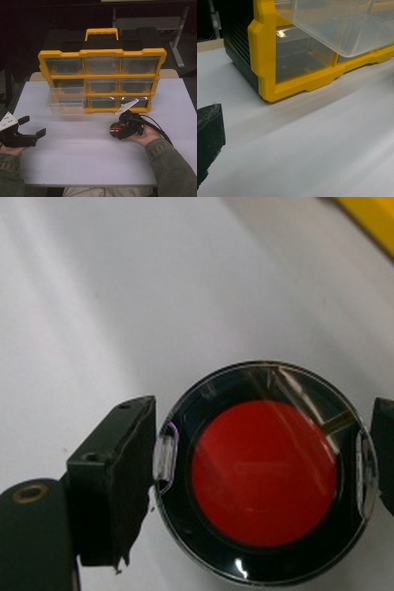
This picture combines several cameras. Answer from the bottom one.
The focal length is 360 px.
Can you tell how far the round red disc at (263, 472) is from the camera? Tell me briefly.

About 8.4 cm from the camera.

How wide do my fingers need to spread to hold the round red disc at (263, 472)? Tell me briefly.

3.3 cm

